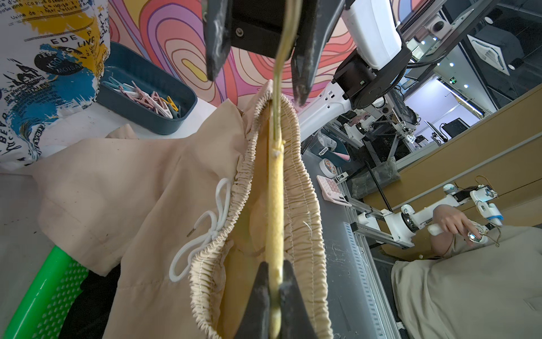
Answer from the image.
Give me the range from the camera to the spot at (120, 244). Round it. about 10 inches
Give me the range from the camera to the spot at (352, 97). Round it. about 16 inches
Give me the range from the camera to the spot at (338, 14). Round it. about 4 inches
